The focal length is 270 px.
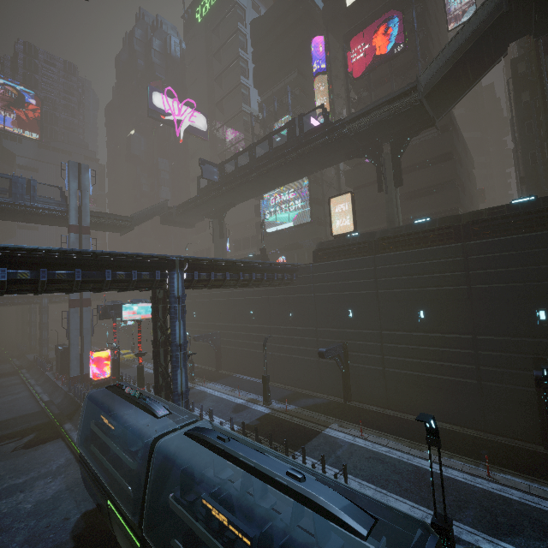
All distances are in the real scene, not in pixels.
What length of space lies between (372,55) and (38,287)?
38794 millimetres

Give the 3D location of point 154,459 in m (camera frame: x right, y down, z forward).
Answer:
(-3.92, 6.08, 8.98)

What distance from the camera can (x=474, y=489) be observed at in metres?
12.4

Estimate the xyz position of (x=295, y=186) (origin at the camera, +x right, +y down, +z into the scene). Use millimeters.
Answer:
(3232, -12993, 40562)

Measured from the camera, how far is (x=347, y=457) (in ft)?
50.4

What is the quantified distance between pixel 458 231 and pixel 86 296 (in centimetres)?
3893

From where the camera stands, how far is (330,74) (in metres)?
37.8

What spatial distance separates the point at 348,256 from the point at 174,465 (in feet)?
63.1

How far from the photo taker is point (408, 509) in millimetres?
11523

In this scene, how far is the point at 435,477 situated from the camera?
13359mm

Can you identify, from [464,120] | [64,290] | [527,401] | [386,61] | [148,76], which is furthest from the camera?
[148,76]

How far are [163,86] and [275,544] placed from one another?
321ft

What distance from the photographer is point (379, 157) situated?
995 inches

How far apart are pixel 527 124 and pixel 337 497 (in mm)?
36570

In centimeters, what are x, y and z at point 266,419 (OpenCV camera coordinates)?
(-55, 1095, 2067)

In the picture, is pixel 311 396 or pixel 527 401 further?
pixel 311 396

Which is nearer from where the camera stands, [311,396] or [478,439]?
[478,439]

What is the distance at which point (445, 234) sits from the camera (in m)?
19.0

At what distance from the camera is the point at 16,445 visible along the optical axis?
2114 centimetres

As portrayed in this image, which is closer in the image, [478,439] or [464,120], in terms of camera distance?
[478,439]

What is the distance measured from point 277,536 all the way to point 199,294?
111 ft

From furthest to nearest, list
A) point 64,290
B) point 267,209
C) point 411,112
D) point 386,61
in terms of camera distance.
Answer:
point 267,209 → point 386,61 → point 411,112 → point 64,290

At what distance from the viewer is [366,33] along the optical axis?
3189cm
